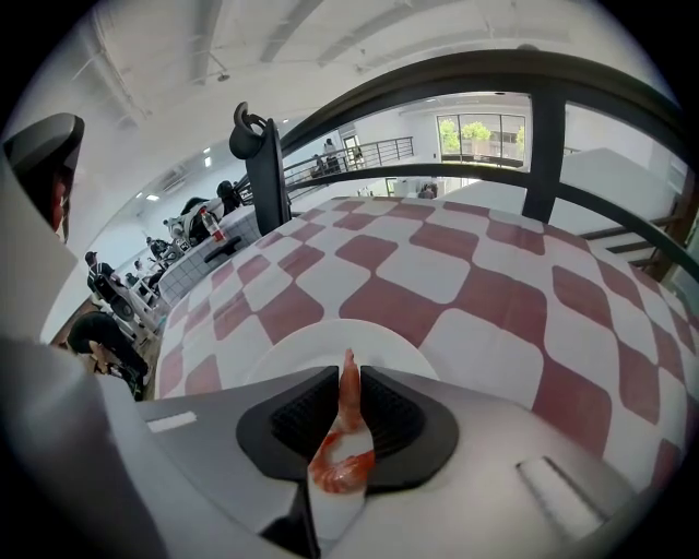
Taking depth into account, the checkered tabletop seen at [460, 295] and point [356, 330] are 9.6 centimeters apart.
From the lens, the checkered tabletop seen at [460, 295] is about 13.0 centimeters away.
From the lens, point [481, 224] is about 19.3 centimeters away.
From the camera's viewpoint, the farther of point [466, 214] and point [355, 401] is point [466, 214].
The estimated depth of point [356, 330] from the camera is 12.5 centimeters.
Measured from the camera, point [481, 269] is 14.2 centimeters away.
